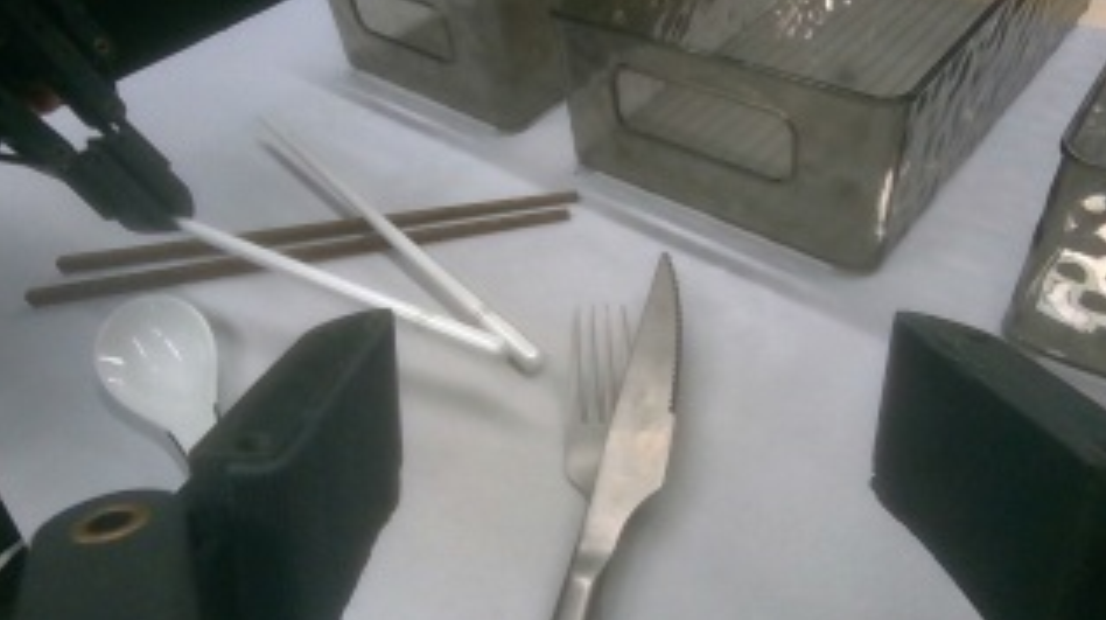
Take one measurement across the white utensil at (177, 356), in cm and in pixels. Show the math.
Physical size: about 4.1 cm
Edges: (130, 408), (209, 324)
Size in the image = sqrt((209 - 130)^2 + (408 - 324)^2) = 115 px
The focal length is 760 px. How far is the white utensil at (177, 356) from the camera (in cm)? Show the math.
Distance = focal length * physical size / size in the image = 760 * 4.1 / 115 = 27.1 cm
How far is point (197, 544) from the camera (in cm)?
6.4
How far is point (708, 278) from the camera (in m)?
0.30
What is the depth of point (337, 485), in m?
0.07
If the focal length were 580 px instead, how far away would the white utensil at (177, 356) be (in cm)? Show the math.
Distance = focal length * physical size / size in the image = 580 * 4.1 / 115 = 20.7 cm
